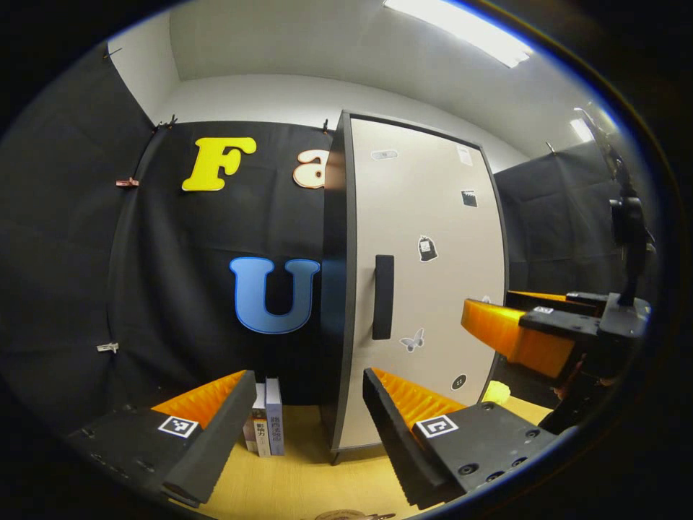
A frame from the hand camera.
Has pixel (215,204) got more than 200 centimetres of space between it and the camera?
no
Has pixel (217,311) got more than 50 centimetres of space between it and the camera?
yes
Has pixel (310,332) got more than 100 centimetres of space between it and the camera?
no
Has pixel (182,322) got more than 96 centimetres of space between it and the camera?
no
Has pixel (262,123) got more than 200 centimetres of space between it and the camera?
no
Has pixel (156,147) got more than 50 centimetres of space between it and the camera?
yes
